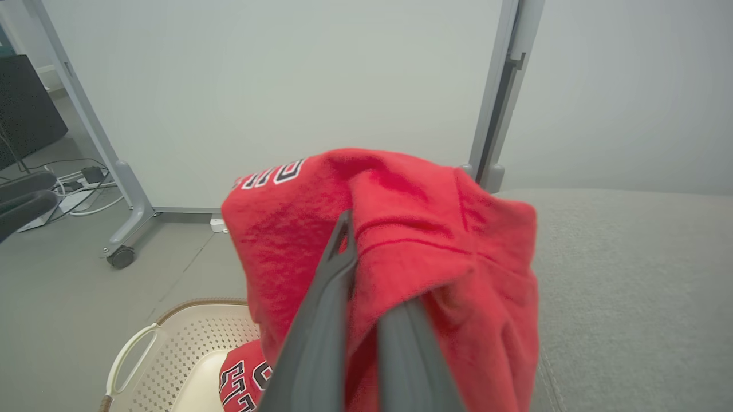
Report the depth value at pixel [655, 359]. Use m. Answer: Approximately 0.205 m.
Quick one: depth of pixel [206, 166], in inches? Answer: Approximately 30.1 in.
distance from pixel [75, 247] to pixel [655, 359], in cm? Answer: Approximately 129.7 cm.
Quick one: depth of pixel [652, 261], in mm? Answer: Approximately 281 mm.
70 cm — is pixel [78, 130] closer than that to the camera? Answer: No.
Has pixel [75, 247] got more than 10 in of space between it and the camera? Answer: Yes.
